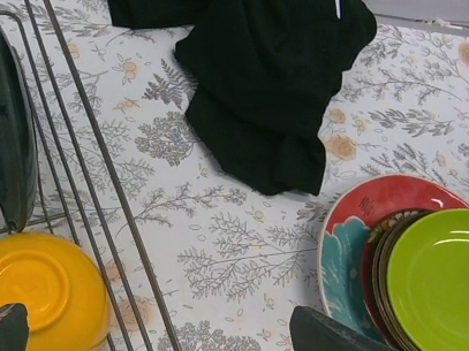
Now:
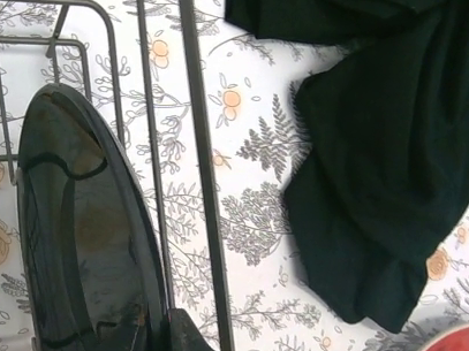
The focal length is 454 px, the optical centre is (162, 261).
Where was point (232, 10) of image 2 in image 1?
[115, 18]
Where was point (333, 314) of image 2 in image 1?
[258, 193]
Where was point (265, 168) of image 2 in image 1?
[167, 103]
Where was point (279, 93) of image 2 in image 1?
[164, 58]
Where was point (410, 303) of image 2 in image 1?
[319, 169]
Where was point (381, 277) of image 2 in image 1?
[282, 151]
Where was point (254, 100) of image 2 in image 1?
[146, 65]
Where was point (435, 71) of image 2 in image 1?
[252, 0]
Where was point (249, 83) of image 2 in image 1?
[140, 55]
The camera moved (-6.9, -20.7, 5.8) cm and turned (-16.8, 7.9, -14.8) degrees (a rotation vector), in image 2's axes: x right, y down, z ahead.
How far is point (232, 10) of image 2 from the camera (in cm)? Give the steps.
In image 1: (115, 18)
Lens distortion: small
Without the rotation = (115, 18) rotated by (16.8, -7.9, 14.8) degrees = (133, -213)
Shift in y = -213 - 10 = -223 px
Pixels from centre = -213 - 261 = -474 px
Depth = (focal length * move down - pixels from centre * move ahead) / shift = (454 * (-20.7) - (-474) * 5.8) / (-223) = (-9397.8 - (-2749.2)) / (-223) = -6648.6 / (-223) = 29.8 cm
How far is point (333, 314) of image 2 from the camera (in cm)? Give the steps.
In image 1: (258, 193)
Lens distortion: small
Without the rotation = (258, 193) rotated by (16.8, -7.9, 14.8) degrees = (232, 73)
Shift in y = 73 - 314 = -241 px
Pixels from centre = 73 - 261 = -188 px
Depth = (focal length * move down - pixels from centre * move ahead) / shift = (454 * (-20.7) - (-188) * 5.8) / (-241) = (-9397.8 - (-1090.4)) / (-241) = -8307.4 / (-241) = 34.5 cm
